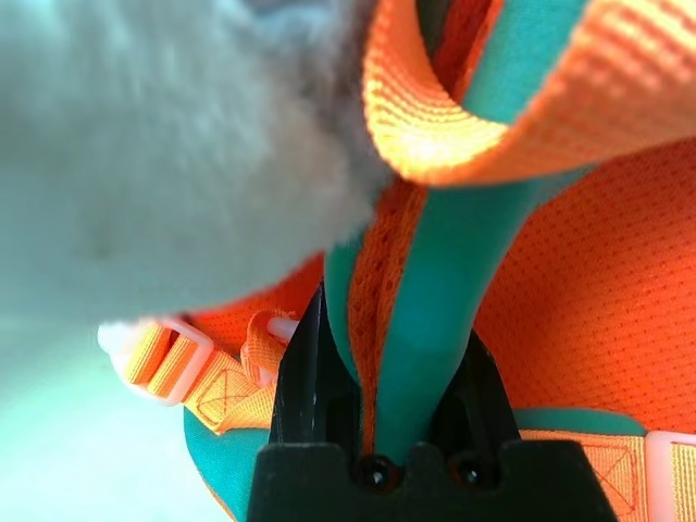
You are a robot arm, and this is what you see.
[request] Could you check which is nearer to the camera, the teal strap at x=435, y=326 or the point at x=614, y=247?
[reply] The teal strap at x=435, y=326.
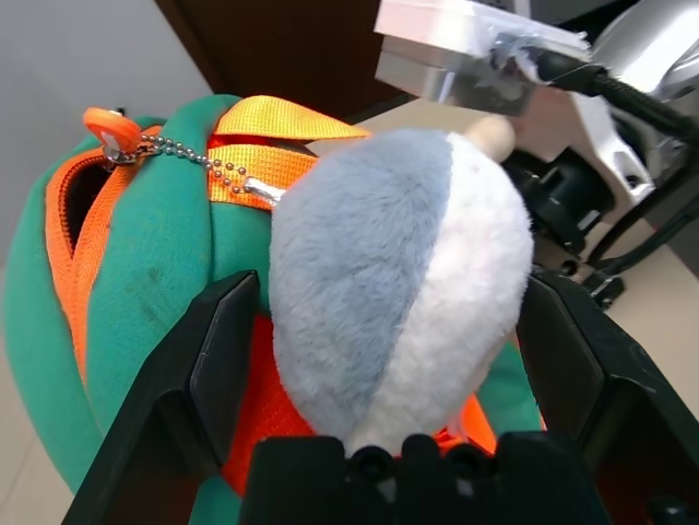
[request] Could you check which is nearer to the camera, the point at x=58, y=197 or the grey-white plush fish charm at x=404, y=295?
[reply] The grey-white plush fish charm at x=404, y=295.
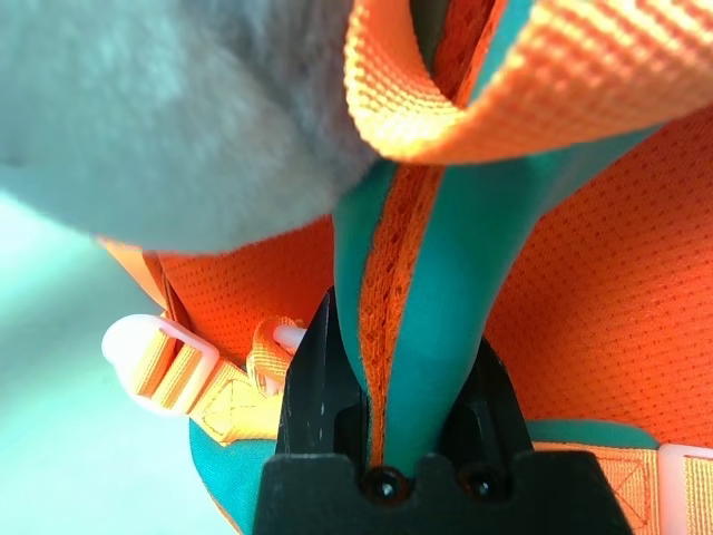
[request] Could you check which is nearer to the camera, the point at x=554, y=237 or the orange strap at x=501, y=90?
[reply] The orange strap at x=501, y=90.
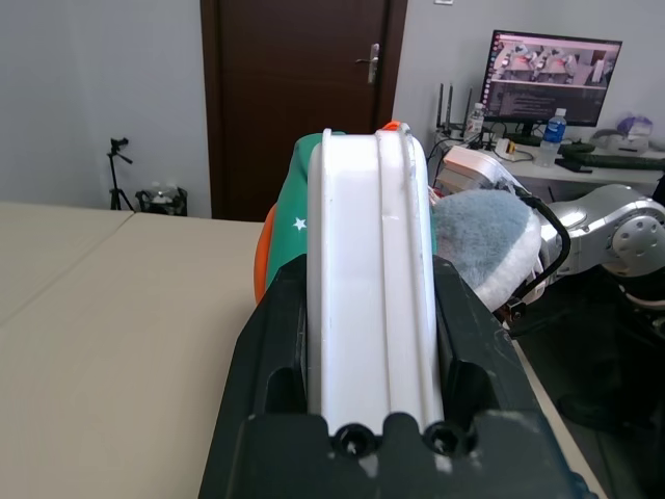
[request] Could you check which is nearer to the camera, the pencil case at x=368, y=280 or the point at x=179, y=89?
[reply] The pencil case at x=368, y=280.
